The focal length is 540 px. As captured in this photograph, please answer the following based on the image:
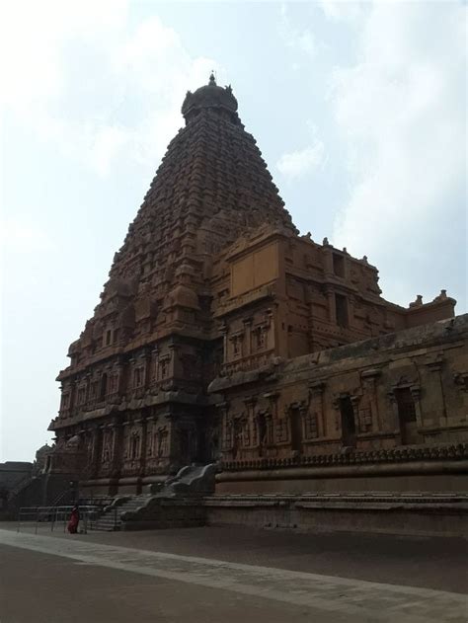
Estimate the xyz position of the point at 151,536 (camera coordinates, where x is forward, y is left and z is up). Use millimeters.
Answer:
(19766, 3040, -8300)

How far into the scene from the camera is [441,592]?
27.1 feet

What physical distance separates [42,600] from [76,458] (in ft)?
109

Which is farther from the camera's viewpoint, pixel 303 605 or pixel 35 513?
pixel 35 513

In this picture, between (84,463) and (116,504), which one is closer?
(116,504)

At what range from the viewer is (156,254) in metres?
44.4

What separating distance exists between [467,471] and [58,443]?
36.2 m

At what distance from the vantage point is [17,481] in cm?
4797

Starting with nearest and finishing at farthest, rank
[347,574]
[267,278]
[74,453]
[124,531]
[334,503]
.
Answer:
[347,574]
[334,503]
[124,531]
[267,278]
[74,453]

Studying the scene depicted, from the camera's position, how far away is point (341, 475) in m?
19.2

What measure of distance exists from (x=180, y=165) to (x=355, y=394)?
35.8 m

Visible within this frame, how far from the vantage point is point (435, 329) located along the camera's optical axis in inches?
693

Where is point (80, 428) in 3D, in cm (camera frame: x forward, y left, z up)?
(4206, 1205, -922)

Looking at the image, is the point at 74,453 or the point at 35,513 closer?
the point at 35,513

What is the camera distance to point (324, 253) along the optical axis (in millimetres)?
31031

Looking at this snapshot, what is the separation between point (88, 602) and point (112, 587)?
1242 millimetres

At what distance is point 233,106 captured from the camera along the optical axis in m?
57.8

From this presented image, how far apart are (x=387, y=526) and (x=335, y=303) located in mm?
15278

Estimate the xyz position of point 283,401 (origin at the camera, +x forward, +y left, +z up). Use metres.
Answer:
(22.62, -2.10, -3.79)

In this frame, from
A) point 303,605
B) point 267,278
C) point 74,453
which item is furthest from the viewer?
point 74,453

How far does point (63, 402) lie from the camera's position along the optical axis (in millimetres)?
47344

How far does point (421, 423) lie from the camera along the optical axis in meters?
17.2

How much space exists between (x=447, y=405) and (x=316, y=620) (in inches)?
460
